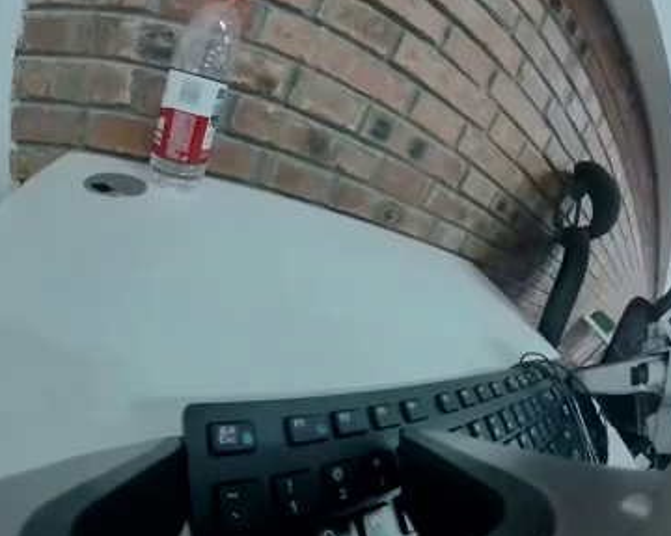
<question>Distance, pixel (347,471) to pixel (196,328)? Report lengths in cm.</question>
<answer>11.6</answer>
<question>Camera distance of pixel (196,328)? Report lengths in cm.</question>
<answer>15.4</answer>
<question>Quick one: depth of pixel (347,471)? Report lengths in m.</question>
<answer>0.096</answer>
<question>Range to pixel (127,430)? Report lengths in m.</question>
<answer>0.088</answer>
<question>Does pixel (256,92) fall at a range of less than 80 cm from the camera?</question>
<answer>Yes</answer>
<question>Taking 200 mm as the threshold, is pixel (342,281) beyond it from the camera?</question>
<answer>Yes</answer>
